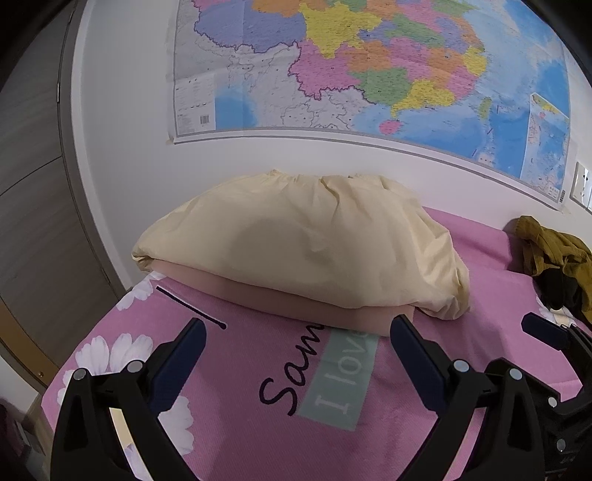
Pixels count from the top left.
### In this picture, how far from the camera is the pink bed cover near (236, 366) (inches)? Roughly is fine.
About 7in.

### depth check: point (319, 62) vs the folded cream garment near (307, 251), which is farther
point (319, 62)

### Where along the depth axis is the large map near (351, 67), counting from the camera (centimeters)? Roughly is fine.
I'd estimate 27cm.

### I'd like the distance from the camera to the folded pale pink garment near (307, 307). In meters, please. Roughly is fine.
0.21m from the camera.

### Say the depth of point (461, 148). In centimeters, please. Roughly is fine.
Maybe 27cm.

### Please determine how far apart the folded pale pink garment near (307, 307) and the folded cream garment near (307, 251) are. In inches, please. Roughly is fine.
Close to 2in.

